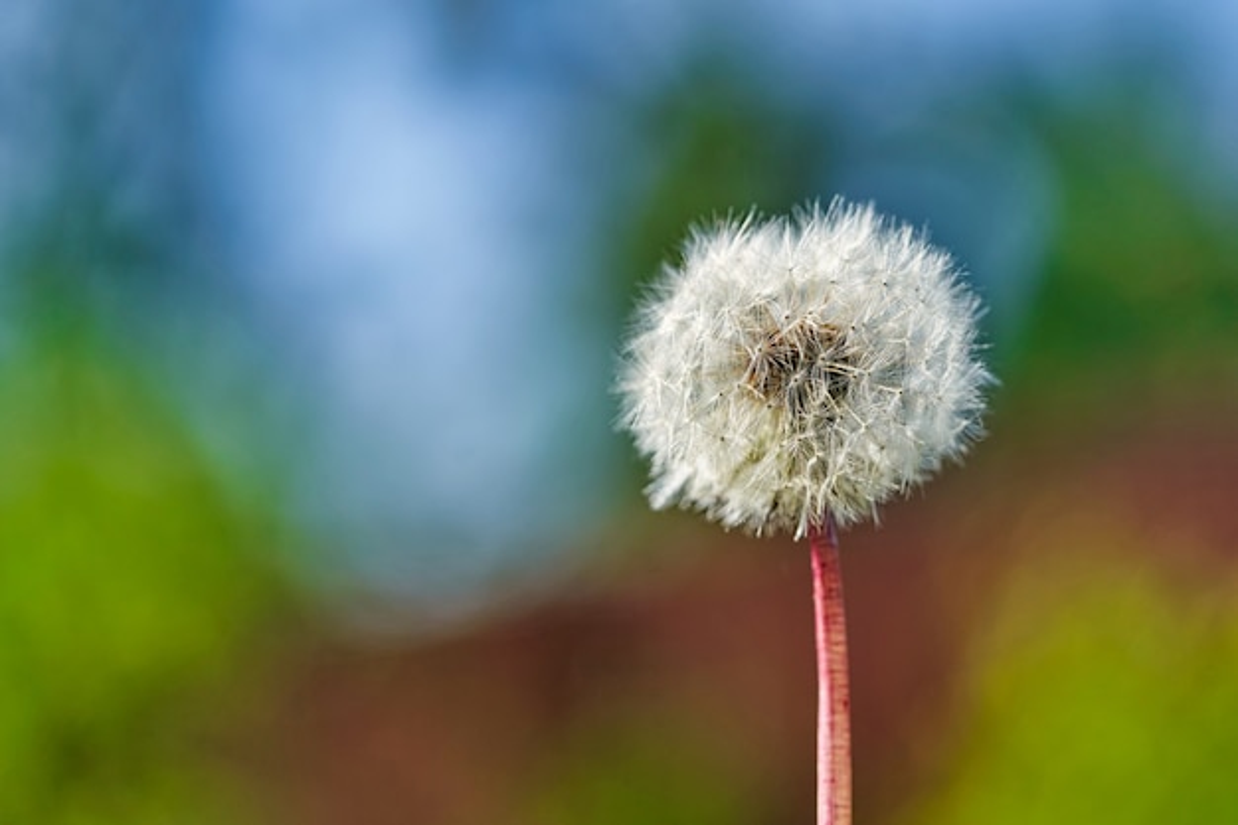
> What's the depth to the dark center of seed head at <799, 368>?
20.5 centimeters
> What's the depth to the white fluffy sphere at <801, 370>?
20.5 centimeters
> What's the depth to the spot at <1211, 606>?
26.9 centimeters
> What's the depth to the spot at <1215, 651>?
26.8 centimeters
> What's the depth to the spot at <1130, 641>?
27.2 centimeters
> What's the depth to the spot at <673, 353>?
21.7 centimeters
